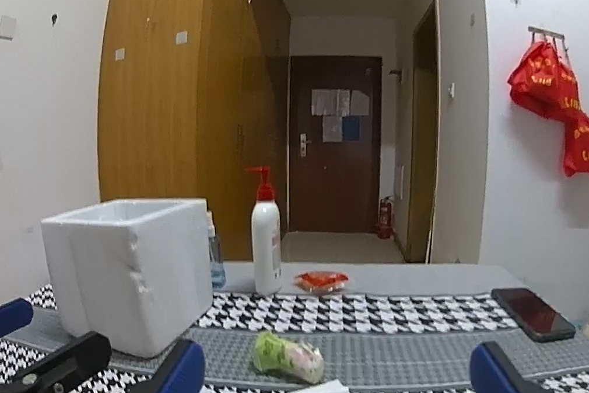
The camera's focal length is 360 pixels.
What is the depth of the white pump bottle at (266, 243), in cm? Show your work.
Physical span ≈ 20.2 cm
Edge pixels: (263, 166), (268, 294)
Span in pixels = √((268 - 263)² + (294 - 166)²) = 128 px
Distance from the camera = focal length × physical span / span in pixels = 360 × 20.2 / 128 = 56.8 cm
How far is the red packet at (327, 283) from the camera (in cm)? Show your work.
Physical span ≈ 9.1 cm
Edge pixels: (295, 283), (347, 283)
Span in pixels = 347 - 295 = 52 px
Distance from the camera = focal length × physical span / span in pixels = 360 × 9.1 / 52 = 63.0 cm
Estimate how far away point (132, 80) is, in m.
1.412
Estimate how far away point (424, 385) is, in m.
0.343
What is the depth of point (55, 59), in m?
1.046
